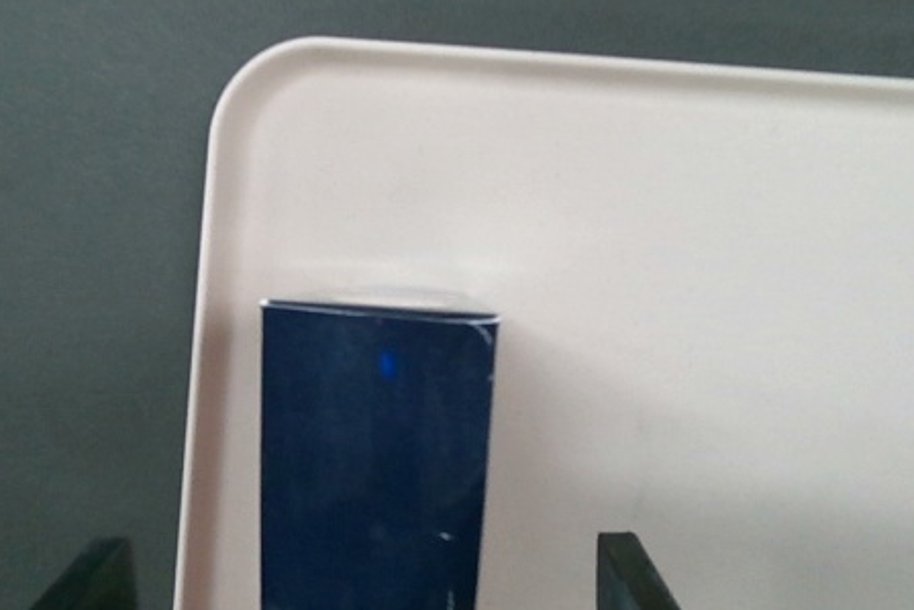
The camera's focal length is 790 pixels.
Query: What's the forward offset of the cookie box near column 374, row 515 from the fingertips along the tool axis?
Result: Around 3.6 cm.
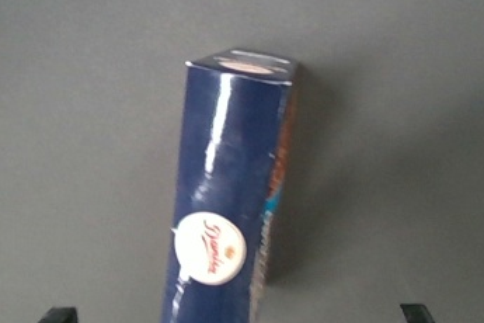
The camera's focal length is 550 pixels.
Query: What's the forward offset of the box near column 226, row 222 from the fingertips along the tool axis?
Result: Around 6.1 cm.
